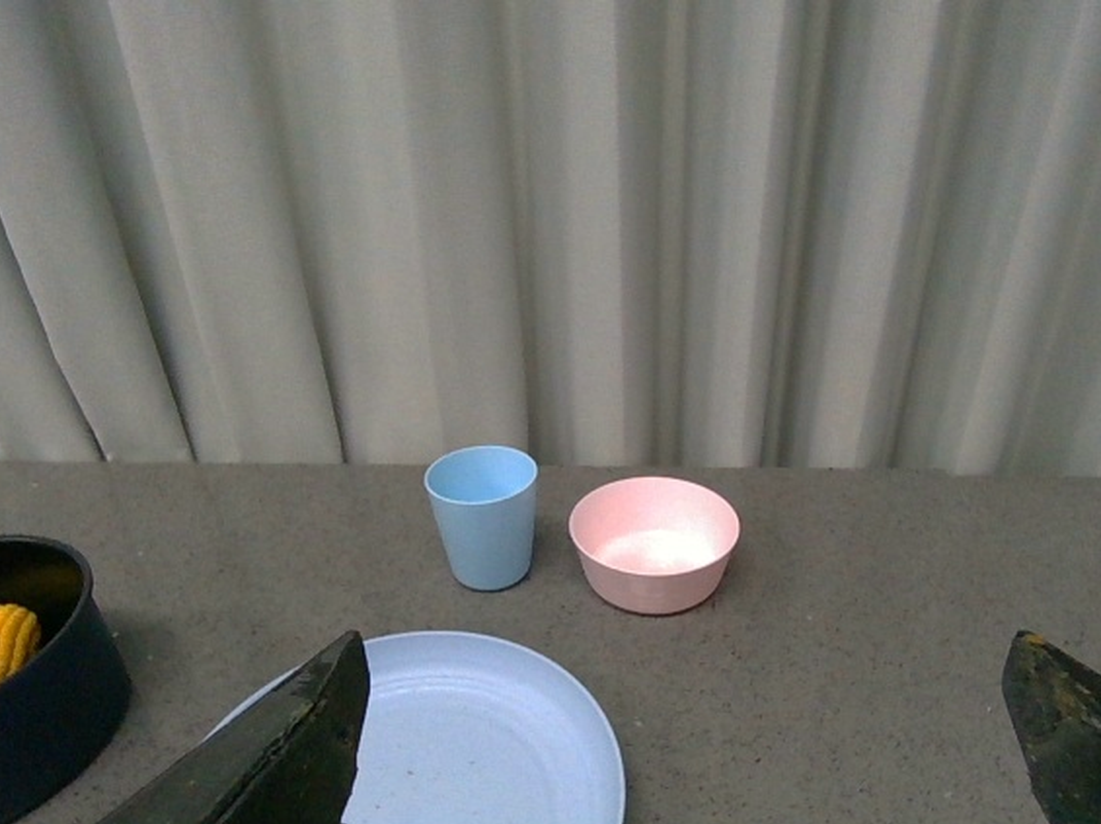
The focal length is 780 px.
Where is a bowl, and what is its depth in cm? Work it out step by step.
Pixel: (655, 536)
Edge pixels: (577, 545), (733, 545)
Span in the image = 733 - 577 = 156 px
Physical span ~ 11.2 cm
Distance from the camera = focal length * physical span / span in the image = 780 * 11.2 / 156 = 56.0 cm
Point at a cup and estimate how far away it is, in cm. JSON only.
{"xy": [470, 526], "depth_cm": 51.6}
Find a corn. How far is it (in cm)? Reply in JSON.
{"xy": [10, 628], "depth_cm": 46.2}
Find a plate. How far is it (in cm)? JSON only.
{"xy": [482, 819], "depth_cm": 38.6}
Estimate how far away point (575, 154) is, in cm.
59.0
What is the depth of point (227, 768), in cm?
7.3
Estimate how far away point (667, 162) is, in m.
0.615
